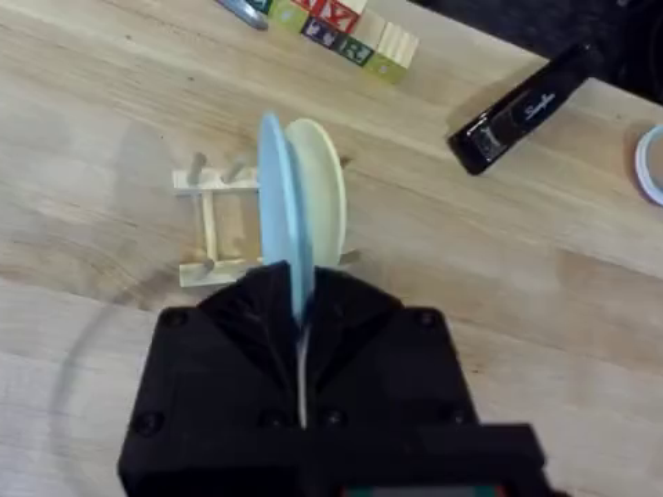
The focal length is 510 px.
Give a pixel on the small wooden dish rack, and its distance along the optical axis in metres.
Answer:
[210,236], 0.359 metres

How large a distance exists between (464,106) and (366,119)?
0.098 metres

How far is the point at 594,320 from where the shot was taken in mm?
478

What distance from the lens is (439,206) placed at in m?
0.437

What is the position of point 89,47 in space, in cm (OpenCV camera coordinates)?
(-17.7, -14.7, 35.4)

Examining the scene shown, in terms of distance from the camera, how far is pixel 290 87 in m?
0.404

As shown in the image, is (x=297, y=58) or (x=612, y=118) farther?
(x=612, y=118)

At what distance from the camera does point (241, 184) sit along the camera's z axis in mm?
363

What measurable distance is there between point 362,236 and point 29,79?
26.9cm

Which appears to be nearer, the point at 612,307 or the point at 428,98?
the point at 428,98

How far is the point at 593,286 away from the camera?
48.2 cm

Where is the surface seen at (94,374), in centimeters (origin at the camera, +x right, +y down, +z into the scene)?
(-15.9, 8.5, 33.0)

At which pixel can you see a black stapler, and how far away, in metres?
(526, 102), 0.403 metres

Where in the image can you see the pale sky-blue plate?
(279, 207)

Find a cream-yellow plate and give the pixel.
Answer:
(318, 174)

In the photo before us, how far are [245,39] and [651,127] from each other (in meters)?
0.417

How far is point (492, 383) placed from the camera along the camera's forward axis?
434 millimetres

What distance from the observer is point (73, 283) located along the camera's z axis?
0.332 m

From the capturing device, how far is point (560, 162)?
1.599 ft

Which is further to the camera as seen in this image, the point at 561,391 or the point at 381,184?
the point at 561,391

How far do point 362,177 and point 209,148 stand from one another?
0.412ft
